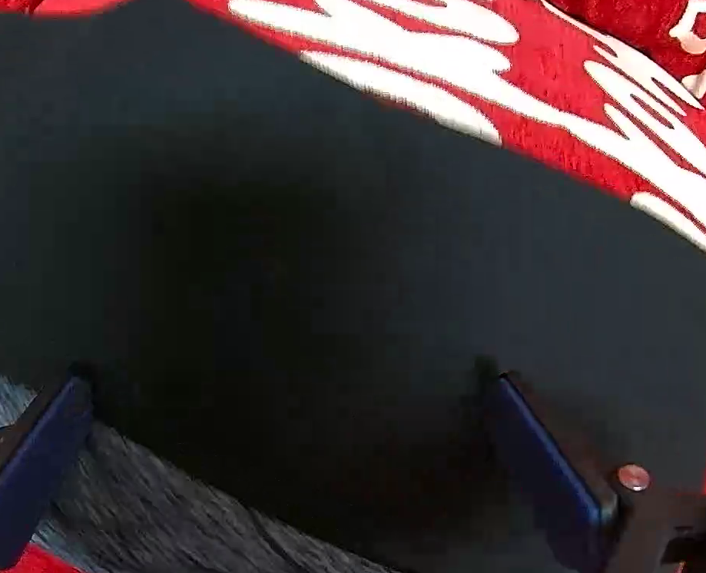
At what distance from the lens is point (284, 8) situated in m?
0.235

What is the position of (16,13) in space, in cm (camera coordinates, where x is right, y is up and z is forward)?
(-16.2, 13.3, 16.1)

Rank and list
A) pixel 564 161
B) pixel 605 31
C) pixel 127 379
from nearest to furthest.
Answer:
pixel 127 379
pixel 564 161
pixel 605 31

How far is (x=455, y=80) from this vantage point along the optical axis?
0.234 m

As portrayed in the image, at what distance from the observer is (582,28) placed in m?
0.341

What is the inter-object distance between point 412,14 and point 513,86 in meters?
0.079

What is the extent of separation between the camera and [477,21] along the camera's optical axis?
0.281 m

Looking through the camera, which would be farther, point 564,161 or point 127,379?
point 564,161

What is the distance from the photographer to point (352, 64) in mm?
219

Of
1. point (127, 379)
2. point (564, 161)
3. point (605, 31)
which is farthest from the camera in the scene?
point (605, 31)

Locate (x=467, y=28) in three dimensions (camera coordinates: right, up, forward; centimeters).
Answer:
(8.0, 16.4, 27.1)

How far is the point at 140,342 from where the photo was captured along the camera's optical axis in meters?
0.122

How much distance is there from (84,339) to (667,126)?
0.385 m

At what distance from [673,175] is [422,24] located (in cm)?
19.1

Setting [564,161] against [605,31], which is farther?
[605,31]

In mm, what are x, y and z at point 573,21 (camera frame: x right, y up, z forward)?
(205, 226, 342)

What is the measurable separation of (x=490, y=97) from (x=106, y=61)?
19.1 cm

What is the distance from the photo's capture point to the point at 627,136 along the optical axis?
259mm

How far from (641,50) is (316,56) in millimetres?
341

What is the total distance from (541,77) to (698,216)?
0.446ft

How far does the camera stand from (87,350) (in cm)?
11.8

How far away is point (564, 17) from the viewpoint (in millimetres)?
341
